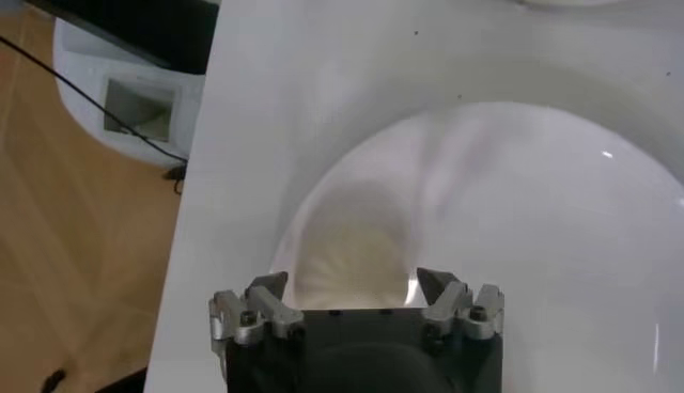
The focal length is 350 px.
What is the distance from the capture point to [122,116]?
2.873ft

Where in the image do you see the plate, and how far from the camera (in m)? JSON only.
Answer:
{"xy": [534, 215], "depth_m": 0.258}

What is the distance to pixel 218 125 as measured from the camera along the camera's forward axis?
28.1 cm

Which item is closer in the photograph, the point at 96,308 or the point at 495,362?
the point at 495,362

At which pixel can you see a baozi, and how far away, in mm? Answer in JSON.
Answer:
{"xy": [353, 251], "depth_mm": 256}

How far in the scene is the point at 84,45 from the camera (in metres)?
0.832

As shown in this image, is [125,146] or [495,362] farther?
[125,146]

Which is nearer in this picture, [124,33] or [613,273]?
[613,273]

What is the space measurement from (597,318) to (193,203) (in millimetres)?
316

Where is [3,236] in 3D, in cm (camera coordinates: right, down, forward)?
(-108.3, 10.7, 111.0)

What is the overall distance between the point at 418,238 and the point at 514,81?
142 millimetres

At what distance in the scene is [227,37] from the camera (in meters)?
0.284

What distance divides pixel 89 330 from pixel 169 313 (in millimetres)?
1088

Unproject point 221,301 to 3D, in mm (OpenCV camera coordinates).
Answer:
(-61, 49, 173)

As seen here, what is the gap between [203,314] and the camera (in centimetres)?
27.4

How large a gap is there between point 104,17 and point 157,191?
1.824 ft

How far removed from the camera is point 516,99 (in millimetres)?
269

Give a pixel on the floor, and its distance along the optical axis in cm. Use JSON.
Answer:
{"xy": [76, 215], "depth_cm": 110.1}

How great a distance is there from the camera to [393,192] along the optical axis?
25.7cm

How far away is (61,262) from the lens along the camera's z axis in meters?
1.098
